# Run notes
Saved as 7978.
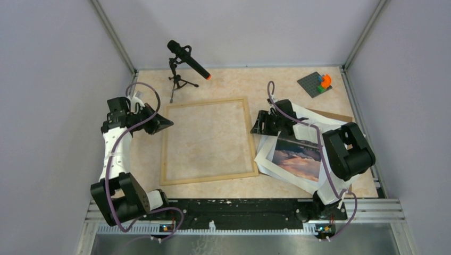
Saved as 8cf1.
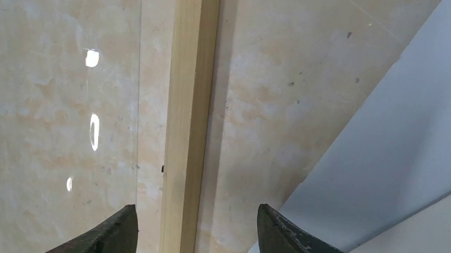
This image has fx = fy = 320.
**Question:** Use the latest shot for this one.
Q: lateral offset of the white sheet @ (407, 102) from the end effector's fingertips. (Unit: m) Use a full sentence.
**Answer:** The lateral move that lines the hand up with the white sheet @ (407, 102) is 0.079 m right.

